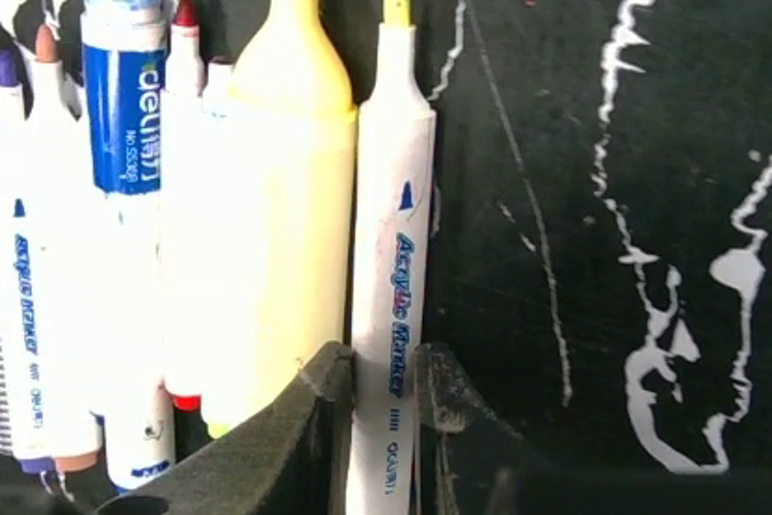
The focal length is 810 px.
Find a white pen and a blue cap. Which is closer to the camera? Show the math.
White pen: pixel (397, 112), depth ≈ 12.8 cm
Blue cap: pixel (2, 56), depth ≈ 16.5 cm
Comparison: 12.8 < 16.5
Answer: white pen
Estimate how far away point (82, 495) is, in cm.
22.3
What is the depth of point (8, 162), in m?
0.17
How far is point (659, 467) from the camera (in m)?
0.14
